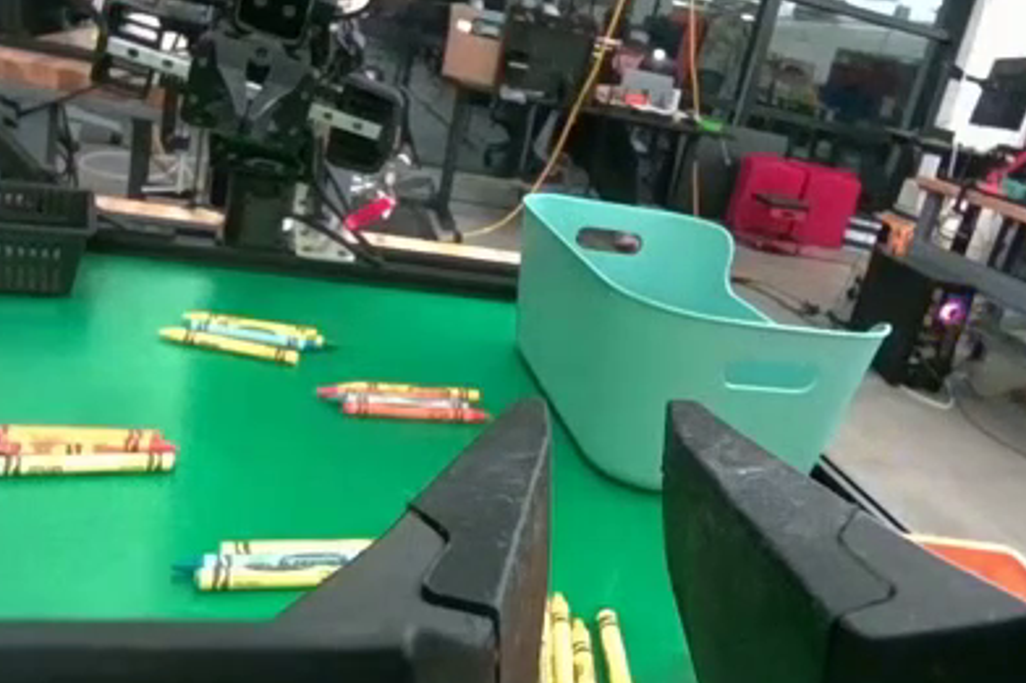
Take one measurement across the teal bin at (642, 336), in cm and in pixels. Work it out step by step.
Real size ~ 23.8 cm
Edges: (522, 276), (831, 437)
Size in the image = sqrt((831 - 522)**2 + (437 - 276)**2) = 348 px
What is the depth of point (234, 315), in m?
0.622
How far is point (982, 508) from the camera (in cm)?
266.8
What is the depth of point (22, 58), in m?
1.542
